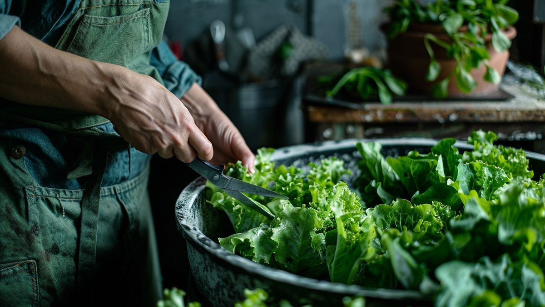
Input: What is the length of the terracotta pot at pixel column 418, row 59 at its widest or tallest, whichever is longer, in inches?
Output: 9in end to end.
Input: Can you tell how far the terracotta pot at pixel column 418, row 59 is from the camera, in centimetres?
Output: It's roughly 153cm from the lens.
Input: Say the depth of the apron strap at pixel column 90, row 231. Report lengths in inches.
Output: 41in from the camera.
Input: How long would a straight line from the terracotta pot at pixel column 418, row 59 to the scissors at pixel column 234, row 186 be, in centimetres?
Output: I'd say 69cm.
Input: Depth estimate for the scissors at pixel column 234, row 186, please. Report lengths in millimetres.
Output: It's roughly 984mm from the lens.
